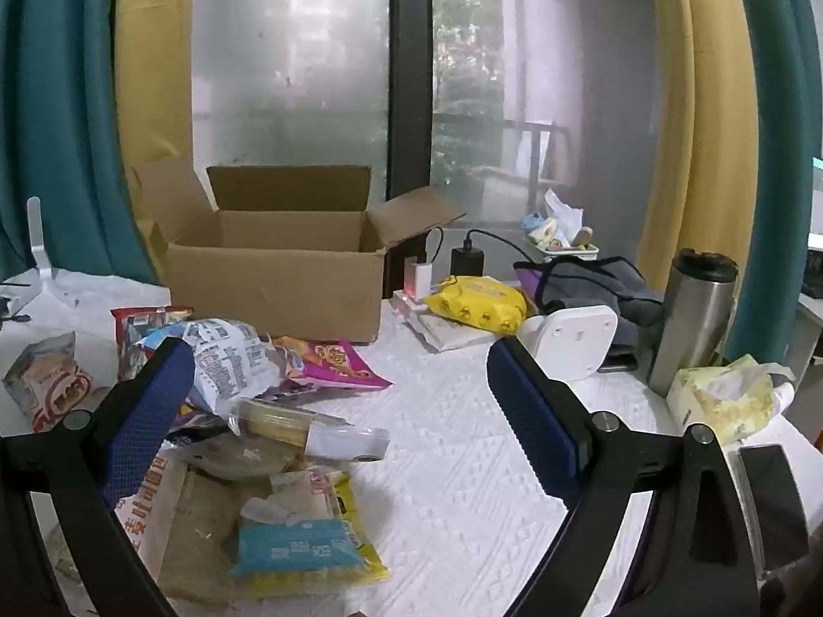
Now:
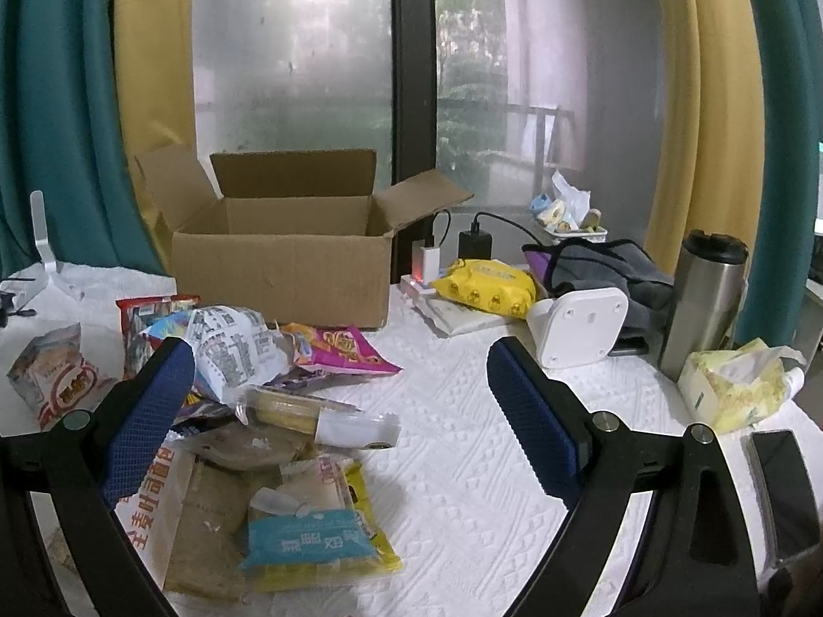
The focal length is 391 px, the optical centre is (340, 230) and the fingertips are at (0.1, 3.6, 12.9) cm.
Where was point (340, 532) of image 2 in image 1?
[329, 541]
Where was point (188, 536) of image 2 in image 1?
[180, 542]
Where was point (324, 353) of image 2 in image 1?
[315, 367]
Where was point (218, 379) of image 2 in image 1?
[212, 391]
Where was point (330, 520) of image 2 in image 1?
[319, 529]
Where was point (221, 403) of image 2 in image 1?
[214, 414]
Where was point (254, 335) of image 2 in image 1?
[247, 348]
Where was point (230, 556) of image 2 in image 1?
[221, 562]
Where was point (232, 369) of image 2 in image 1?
[225, 381]
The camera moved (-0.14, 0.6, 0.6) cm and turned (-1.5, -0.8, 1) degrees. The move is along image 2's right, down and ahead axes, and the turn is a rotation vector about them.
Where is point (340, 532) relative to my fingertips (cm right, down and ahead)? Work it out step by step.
Same point in image 1: (329, 541)
Lens distortion: too large to triangulate
Depth ≈ 16.8 cm
Right of the camera ≈ 0.0 cm
Down from the camera ≈ 16.7 cm
From the fingertips = (right, down, depth) − fingertips = (0.0, 16.7, 16.8) − (0.1, 3.6, 12.9) = (-0.1, 13.1, 3.9) cm
Would the fingertips close on that exact spot? no
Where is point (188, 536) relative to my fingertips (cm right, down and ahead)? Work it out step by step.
Same point in image 1: (180, 542)
Lens distortion: too large to triangulate
Depth ≈ 17.4 cm
Right of the camera ≈ -9.5 cm
Down from the camera ≈ 19.1 cm
From the fingertips = (right, down, depth) − fingertips = (-9.5, 19.1, 17.4) − (0.1, 3.6, 12.9) = (-9.6, 15.5, 4.5) cm
Would the fingertips close on that exact spot? no
